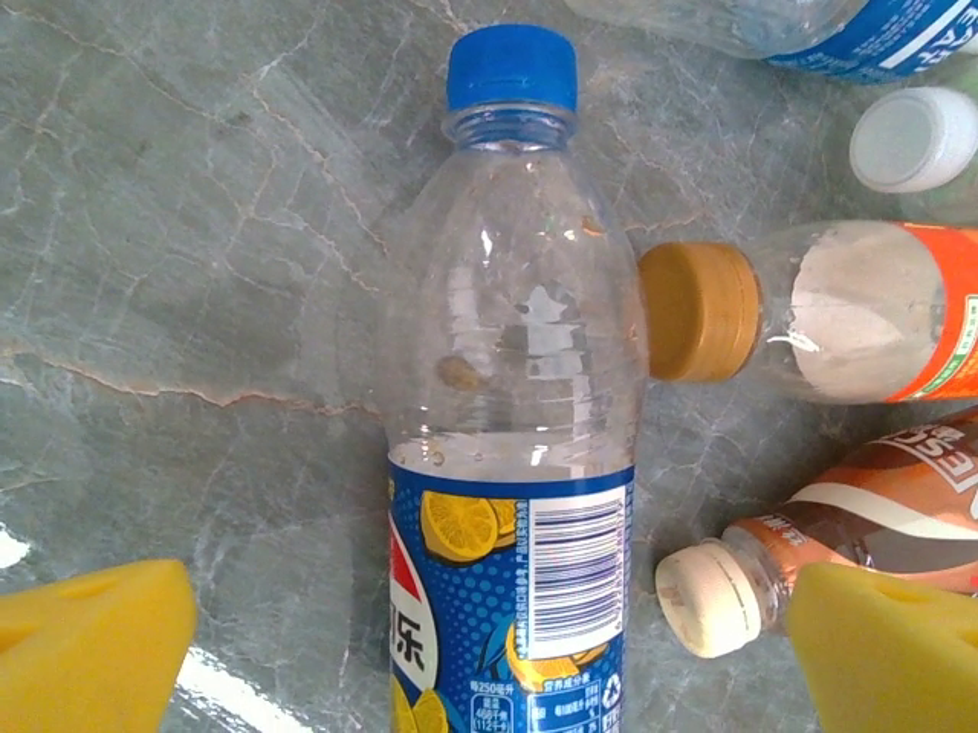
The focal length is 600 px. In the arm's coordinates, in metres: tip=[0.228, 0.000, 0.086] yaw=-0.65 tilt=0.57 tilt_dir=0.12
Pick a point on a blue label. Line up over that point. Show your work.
Blue label: at (511, 571)
Where the gripper would land: (424, 527)
Gap right in the image ≈ 0.013 m
Gap up in the image ≈ -0.008 m
Image right, in the arm's axes = (cos(yaw), sin(yaw)) = (cos(-0.65), sin(-0.65)) = (0.796, -0.605)
Image up, in the arm's axes = (-sin(yaw), cos(yaw)) = (0.605, 0.796)
Move = gap right × image right + gap up × image up = 0.013 × (0.796, -0.605) + (-0.008) × (0.605, 0.796) = (0.006, -0.014) m
New position = tip + move = (0.228, 0.000) + (0.006, -0.014) = (0.234, -0.014) m
Distance to move = √(0.006² + (-0.014)²) = 0.015 m
Already lined up (within 0.02 m)? 0.015 < 0.02, so yes
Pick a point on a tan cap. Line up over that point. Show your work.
Tan cap: at (700, 289)
Where the gripper would land: (424, 527)
Gap right in the image ≈ 0.076 m
Gap up in the image ≈ 0.049 m
Image right, in the arm's axes = (cos(yaw), sin(yaw)) = (cos(-0.65), sin(-0.65)) = (0.796, -0.605)
Image up, in the arm's axes = (-sin(yaw), cos(yaw)) = (0.605, 0.796)
Move = gap right × image right + gap up × image up = 0.076 × (0.796, -0.605) + 0.049 × (0.605, 0.796) = (0.090, -0.007) m
New position = tip + move = (0.228, 0.000) + (0.090, -0.007) = (0.318, -0.007) m
Distance to move = √(0.090² + (-0.007)²) = 0.090 m
Already lined up (within 0.02 m)? 0.090 ≥ 0.02, so no
